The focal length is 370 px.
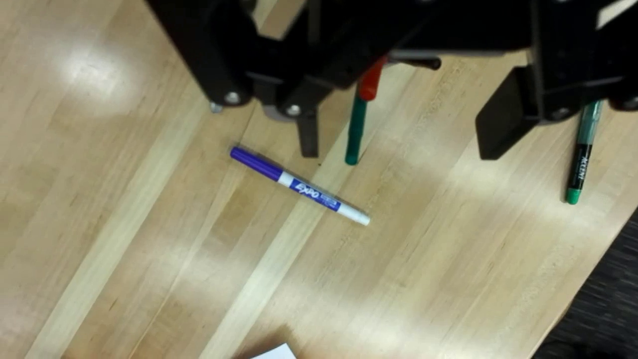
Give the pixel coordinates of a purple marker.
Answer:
(299,186)

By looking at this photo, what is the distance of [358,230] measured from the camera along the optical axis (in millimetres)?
252

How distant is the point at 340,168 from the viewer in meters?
0.25

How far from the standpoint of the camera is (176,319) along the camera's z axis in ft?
0.81

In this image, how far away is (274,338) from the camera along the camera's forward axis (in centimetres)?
25.1
